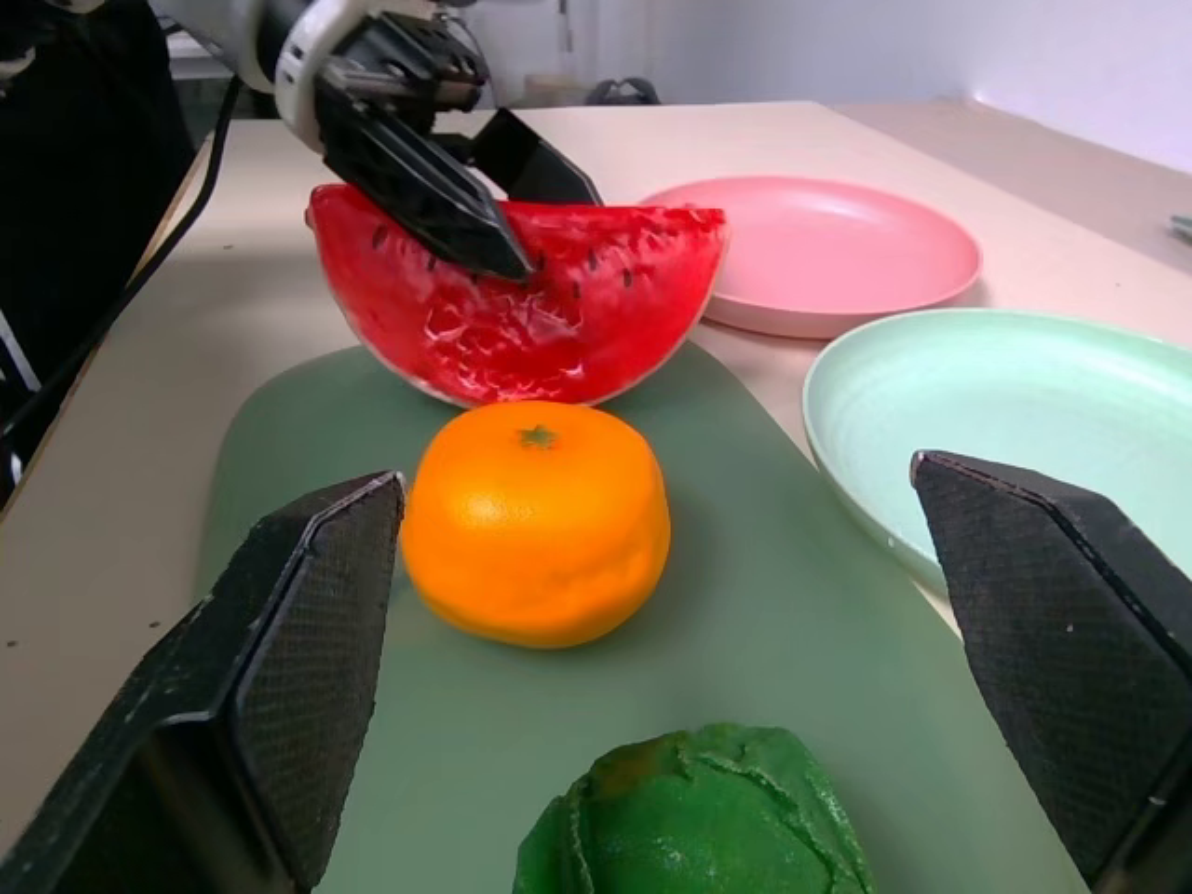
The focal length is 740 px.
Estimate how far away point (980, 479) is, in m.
0.09
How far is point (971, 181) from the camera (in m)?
0.56
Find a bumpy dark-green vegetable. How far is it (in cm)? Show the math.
Pixel: (690, 820)
Edge pixels: (546, 808), (842, 808)
Apparent size = 842 − 546 = 296 px
Physical size ≈ 5.1 cm
Depth = focal length × physical size ÷ apparent size = 740 × 5.1 ÷ 296 = 12.7 cm
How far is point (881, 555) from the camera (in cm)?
23.5
